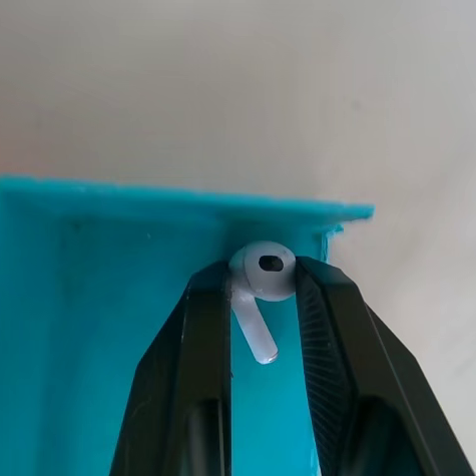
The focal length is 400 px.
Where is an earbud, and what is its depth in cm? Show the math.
Pixel: (262, 268)
Endpoints: (262, 242), (262, 363)
Span in the image = 363 - 242 = 121 px
Real span: about 3.1 cm
Distance = focal length * real span / span in the image = 400 * 3.1 / 121 = 10.2 cm
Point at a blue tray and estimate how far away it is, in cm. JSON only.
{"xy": [79, 291], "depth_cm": 10.2}
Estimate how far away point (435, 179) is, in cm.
13.3
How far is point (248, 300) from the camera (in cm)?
9.9
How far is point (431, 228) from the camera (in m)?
0.13
